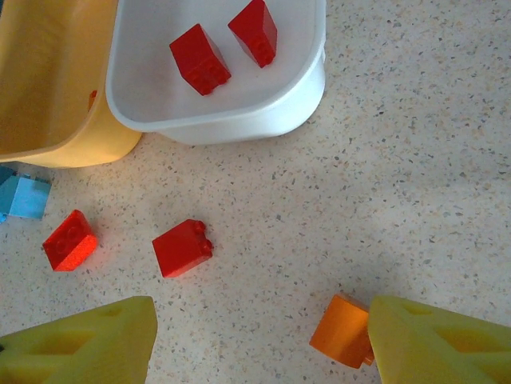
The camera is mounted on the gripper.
Q1. The orange lego located at (341, 338) doesn't move. Which direction in the frame, up or down, does the white tray located at (267, 102) have to travel to reach it? Answer in JSON.
A1. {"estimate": "down"}

Q2. Does going left move the gripper toward the orange lego located at (341, 338)? Answer in JSON.
A2. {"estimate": false}

Q3. Say the robot moves its gripper 200 millimetres forward in the direction it's pointing. Would the fingertips end up past where they'd be level with the white tray located at (267, 102)? Answer in JSON.
A3. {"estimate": true}

